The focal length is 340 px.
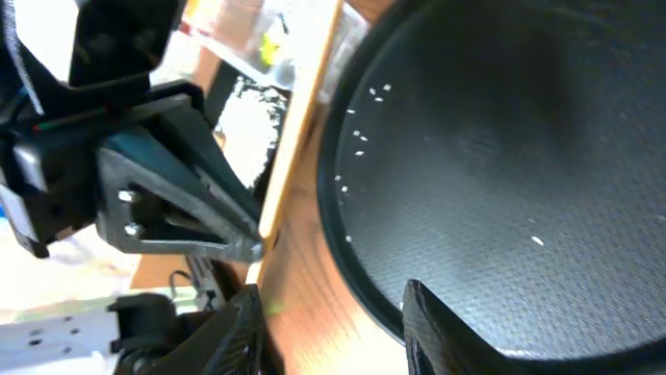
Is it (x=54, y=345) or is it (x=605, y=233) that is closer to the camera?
(x=605, y=233)

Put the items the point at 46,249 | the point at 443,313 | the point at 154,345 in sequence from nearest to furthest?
1. the point at 443,313
2. the point at 46,249
3. the point at 154,345

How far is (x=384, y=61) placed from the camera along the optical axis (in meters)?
0.368

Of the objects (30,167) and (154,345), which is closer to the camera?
(30,167)

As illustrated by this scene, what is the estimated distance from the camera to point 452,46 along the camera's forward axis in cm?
31.3

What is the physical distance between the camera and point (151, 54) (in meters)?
0.146

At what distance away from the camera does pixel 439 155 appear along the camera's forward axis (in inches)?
11.99

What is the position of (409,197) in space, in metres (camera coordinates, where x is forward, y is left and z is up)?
(0.320, -0.075, -0.011)

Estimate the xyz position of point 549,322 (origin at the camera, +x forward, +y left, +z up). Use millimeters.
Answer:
(225, -148, -92)

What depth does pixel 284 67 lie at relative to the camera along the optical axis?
368 mm

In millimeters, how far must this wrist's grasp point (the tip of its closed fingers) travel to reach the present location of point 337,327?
291

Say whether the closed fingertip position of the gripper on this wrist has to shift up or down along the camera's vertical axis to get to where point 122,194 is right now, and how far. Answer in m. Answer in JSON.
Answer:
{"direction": "up", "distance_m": 0.031}

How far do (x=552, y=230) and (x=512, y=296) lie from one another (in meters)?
0.055

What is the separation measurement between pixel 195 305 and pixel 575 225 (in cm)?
48.8

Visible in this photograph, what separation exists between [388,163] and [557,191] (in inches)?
5.89

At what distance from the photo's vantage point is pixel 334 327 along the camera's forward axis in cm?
36.4

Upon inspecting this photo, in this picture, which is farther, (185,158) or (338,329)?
(338,329)

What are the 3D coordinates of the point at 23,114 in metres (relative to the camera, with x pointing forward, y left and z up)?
(0.149, 0.137, 0.032)

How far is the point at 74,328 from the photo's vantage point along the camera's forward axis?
1.106 feet

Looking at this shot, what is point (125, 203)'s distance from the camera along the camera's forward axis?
0.150 metres

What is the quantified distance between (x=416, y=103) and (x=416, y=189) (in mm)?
85

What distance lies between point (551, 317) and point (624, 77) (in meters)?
0.165

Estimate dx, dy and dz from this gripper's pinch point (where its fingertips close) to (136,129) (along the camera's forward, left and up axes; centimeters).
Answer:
(5.2, 8.4, 5.9)

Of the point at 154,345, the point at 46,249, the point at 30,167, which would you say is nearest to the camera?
the point at 30,167

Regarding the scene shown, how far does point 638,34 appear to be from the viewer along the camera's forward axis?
217mm

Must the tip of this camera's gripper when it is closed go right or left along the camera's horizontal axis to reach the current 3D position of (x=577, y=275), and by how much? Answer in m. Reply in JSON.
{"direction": "right", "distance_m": 0.162}

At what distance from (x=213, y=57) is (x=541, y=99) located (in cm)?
64.5
